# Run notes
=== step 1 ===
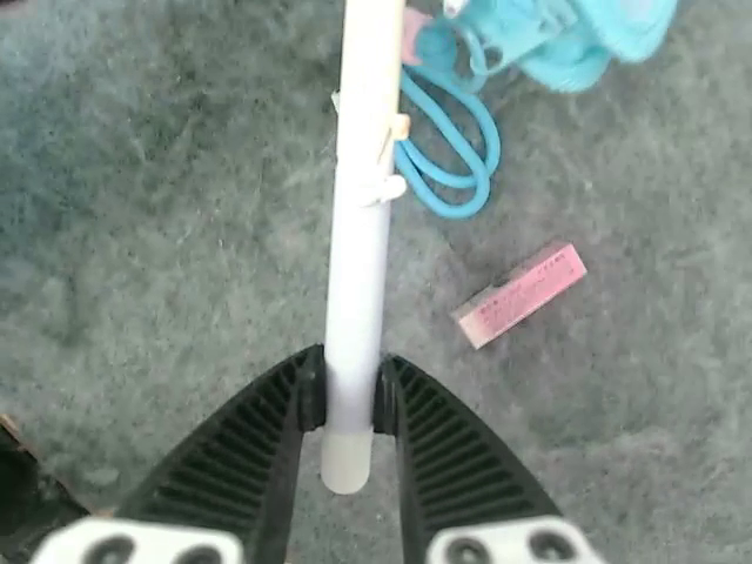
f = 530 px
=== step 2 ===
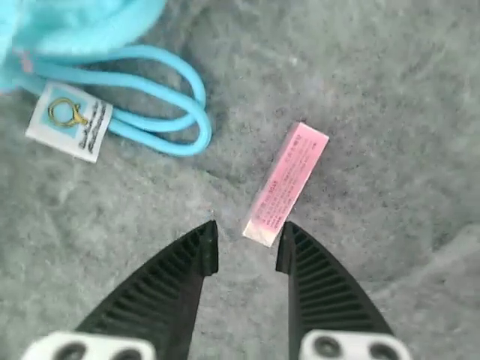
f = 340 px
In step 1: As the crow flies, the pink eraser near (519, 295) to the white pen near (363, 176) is 13.3cm.
